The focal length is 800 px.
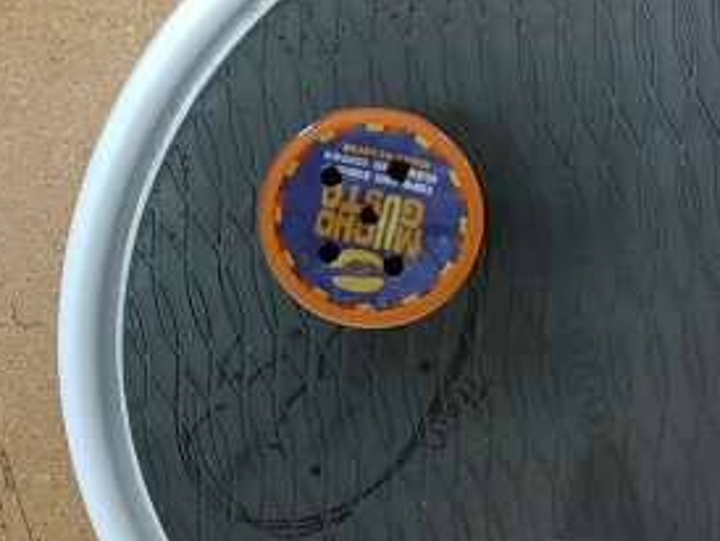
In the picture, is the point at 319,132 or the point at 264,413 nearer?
the point at 319,132

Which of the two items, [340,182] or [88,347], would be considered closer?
[340,182]

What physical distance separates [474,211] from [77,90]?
286 millimetres

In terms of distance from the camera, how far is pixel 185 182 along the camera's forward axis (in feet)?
0.749

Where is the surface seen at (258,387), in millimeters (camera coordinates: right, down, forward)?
(-30, 35, 238)

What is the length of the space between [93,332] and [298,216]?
3.30 inches

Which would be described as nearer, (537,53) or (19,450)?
(537,53)

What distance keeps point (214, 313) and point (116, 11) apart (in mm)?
224

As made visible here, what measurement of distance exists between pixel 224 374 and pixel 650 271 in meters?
0.125

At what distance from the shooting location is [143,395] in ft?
0.789

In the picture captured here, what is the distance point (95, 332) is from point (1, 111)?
225 mm

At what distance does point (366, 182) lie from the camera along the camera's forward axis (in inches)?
7.23

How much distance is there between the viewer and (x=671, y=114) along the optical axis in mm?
215

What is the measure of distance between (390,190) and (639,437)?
0.111 m

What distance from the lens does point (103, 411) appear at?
23.7 centimetres

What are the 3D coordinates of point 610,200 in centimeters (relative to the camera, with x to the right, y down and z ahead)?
(6.8, -1.9, 22.1)

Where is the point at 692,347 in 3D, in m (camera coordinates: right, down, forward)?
(0.093, 0.022, 0.227)

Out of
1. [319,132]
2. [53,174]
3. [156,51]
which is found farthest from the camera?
[53,174]

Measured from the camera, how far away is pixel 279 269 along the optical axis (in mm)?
186

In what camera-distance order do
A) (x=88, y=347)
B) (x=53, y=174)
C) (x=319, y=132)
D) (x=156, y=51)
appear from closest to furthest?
1. (x=319, y=132)
2. (x=156, y=51)
3. (x=88, y=347)
4. (x=53, y=174)

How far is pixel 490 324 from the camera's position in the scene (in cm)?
23.0

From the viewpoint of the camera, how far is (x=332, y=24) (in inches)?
8.53

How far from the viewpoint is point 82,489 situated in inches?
9.40
